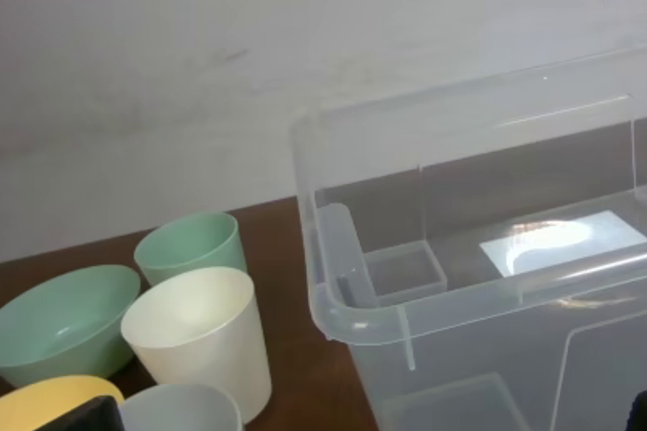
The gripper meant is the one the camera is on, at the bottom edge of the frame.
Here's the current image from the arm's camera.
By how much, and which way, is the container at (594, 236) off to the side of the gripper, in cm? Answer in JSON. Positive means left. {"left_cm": -17.9}
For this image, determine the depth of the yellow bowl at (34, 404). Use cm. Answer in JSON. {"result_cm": 31.5}
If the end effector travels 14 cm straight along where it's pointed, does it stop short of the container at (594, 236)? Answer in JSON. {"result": true}
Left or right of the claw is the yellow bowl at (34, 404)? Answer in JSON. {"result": "left"}
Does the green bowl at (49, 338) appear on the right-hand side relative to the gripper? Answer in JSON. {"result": false}
